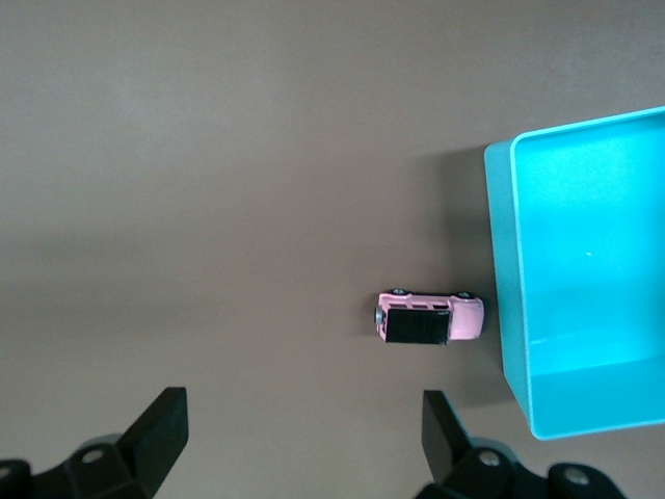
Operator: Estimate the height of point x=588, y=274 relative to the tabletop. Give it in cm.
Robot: Approx. 0.0cm
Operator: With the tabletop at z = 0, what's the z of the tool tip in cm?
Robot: Approx. 32.4cm
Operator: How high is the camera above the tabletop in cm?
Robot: Approx. 46.8cm
